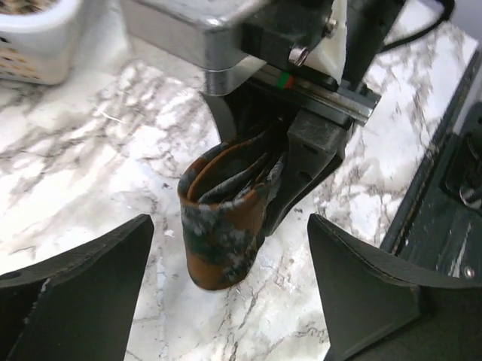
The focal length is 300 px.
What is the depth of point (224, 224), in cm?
13.7
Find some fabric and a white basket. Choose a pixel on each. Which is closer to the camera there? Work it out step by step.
Fabric: pixel (227, 189), depth ≈ 16.4 cm
White basket: pixel (39, 41), depth ≈ 22.7 cm
Depths: 16.4 < 22.7
Answer: fabric
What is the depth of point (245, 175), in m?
0.166
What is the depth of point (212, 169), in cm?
15.6
